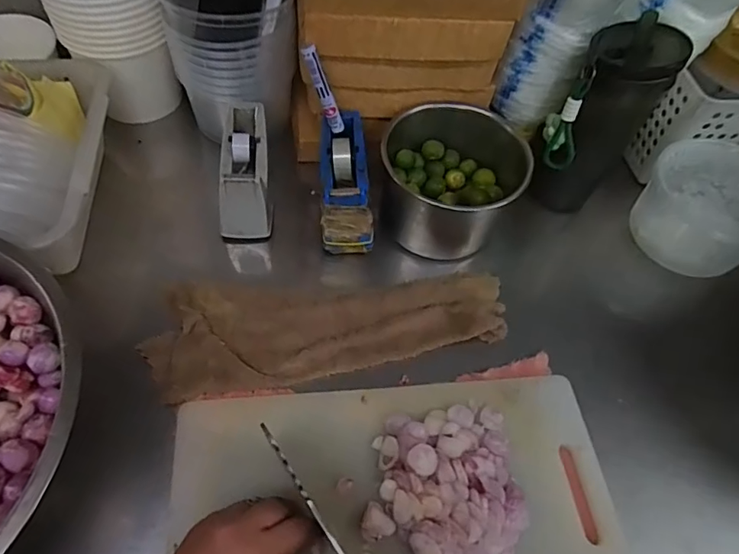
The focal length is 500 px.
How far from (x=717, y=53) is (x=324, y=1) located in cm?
43.1

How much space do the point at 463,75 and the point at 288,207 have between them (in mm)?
283

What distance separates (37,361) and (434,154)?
454 mm

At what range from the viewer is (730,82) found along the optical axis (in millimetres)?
569

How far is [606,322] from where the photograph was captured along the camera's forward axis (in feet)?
2.378

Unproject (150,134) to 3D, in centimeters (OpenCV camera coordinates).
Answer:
(-29.1, -18.9, 64.6)

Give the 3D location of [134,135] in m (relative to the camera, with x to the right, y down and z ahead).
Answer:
(-0.304, -0.183, 0.627)

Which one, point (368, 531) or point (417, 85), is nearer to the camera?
point (368, 531)

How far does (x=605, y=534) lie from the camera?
428 mm

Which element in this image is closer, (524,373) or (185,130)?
(524,373)

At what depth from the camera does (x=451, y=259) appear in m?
0.591

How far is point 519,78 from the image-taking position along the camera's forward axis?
22.08 inches

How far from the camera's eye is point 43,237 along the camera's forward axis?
1.394 feet

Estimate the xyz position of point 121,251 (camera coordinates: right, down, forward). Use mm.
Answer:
(-335, -34, 655)

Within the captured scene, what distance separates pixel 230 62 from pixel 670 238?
52.9 cm

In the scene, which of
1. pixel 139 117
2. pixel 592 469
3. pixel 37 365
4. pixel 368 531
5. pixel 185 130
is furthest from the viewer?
pixel 185 130

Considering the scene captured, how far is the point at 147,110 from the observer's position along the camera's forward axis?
0.624 m

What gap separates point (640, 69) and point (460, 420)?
373 mm

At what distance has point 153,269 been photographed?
70.4 cm

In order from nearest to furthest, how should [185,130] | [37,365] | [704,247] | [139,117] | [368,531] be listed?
[37,365], [368,531], [704,247], [139,117], [185,130]

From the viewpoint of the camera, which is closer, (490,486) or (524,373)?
(490,486)

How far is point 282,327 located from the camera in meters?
0.501

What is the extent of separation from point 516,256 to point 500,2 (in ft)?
1.103
